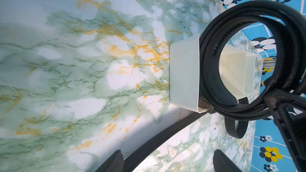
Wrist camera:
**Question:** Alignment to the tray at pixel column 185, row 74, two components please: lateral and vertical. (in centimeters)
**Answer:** Right 3.3 cm and up 2.3 cm.

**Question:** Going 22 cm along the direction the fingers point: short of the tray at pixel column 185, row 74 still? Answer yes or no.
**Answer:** No.

